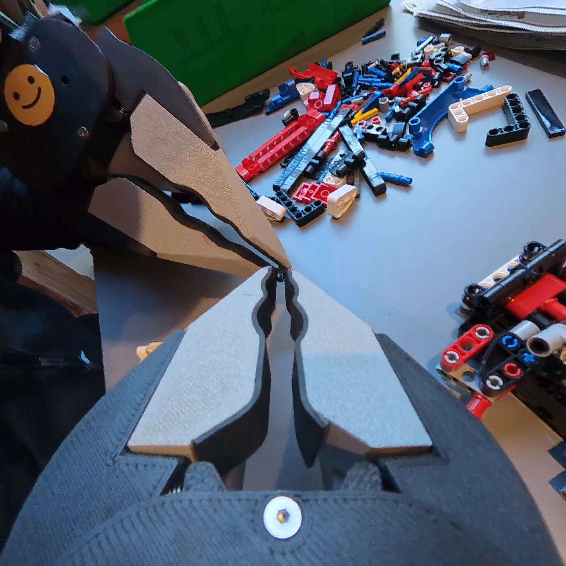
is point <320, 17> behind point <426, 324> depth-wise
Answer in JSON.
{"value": true}

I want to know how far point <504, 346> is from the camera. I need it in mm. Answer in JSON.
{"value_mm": 119}

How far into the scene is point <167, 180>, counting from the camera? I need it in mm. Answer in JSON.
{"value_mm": 152}

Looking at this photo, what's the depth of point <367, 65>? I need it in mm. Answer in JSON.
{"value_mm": 313}

